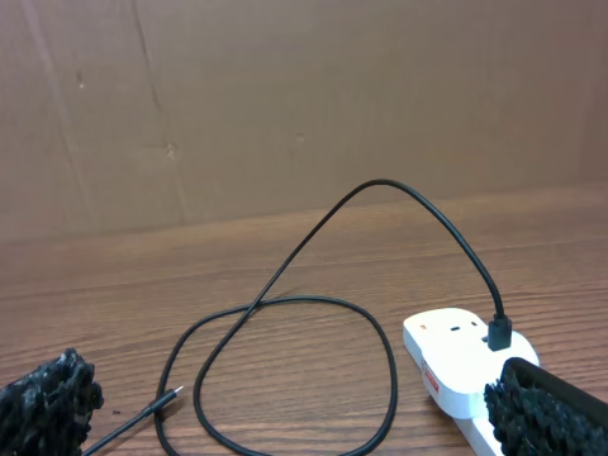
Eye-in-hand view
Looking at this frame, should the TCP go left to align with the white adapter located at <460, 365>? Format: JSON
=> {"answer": false}
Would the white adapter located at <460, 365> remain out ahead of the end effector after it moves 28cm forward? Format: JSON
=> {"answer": false}
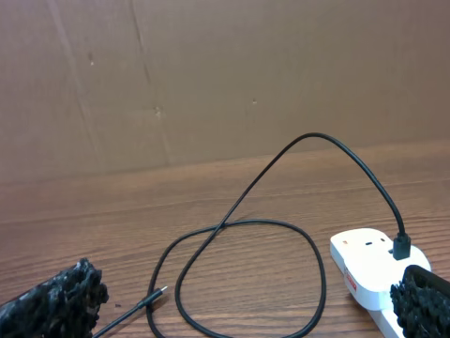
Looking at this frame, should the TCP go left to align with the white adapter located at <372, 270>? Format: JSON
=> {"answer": false}
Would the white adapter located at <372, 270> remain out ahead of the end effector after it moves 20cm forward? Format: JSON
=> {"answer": false}
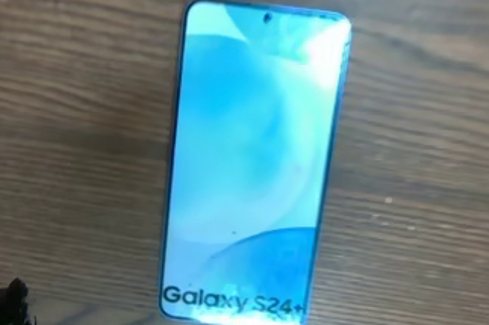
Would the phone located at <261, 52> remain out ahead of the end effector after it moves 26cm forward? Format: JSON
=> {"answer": false}
